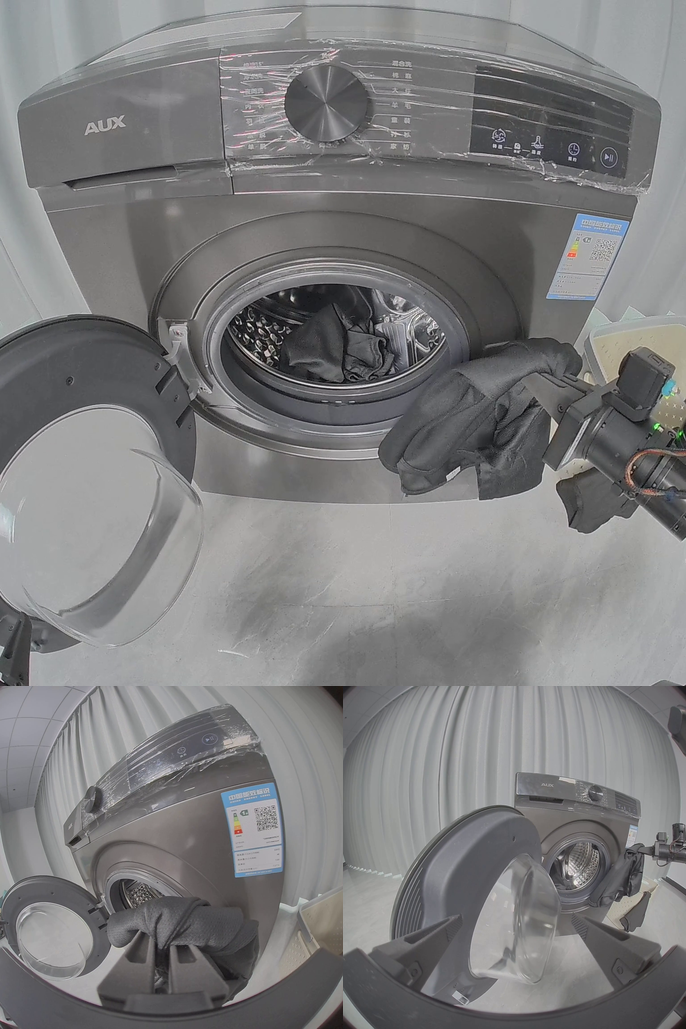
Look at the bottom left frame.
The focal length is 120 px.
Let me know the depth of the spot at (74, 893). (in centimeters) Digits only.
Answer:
29.6
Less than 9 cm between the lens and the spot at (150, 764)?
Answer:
No
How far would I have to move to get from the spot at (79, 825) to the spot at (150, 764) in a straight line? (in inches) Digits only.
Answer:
10.0
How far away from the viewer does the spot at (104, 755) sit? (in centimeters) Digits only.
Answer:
69.1
